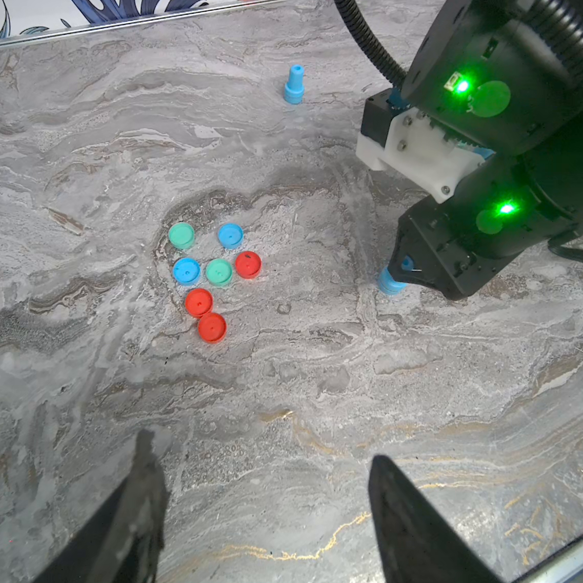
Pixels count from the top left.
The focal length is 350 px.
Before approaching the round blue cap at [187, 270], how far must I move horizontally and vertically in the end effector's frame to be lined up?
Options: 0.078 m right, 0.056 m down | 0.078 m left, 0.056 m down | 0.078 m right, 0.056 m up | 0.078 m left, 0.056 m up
0.078 m left, 0.056 m down
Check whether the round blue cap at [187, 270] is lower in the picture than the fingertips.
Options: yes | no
no
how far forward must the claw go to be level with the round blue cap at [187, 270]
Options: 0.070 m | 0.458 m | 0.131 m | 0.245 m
0.245 m
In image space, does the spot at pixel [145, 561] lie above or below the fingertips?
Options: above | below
below
